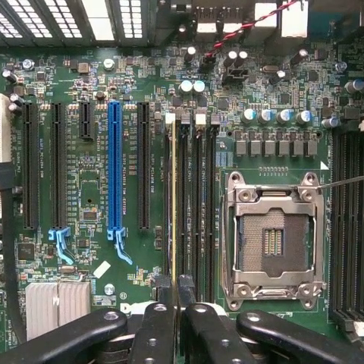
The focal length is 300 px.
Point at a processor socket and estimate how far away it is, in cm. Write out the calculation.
Location: (274, 239)
Endpoints: (271, 185), (274, 299)
Apparent size = √((274 − 271)² + (299 − 185)²) = 114 px
True size ≈ 8.3 cm
Depth = focal length × true size / apparent size = 300 × 8.3 / 114 = 21.8 cm
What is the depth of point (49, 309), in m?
0.209
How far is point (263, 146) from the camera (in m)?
0.215
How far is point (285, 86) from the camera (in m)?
0.218
